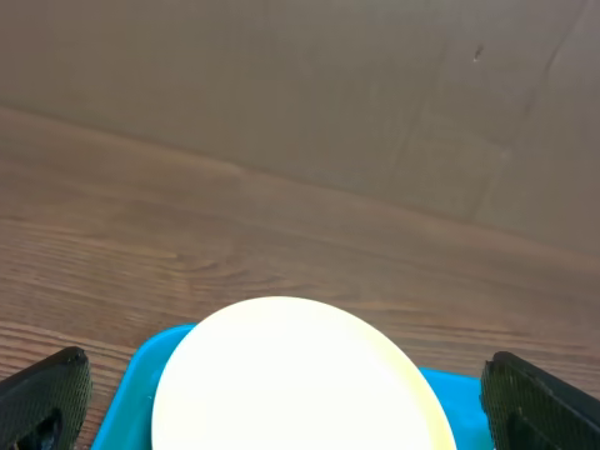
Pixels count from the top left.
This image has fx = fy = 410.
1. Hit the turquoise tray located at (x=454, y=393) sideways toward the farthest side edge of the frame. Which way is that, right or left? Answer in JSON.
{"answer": "left"}
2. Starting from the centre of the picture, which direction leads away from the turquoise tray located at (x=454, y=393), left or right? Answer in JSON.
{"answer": "left"}
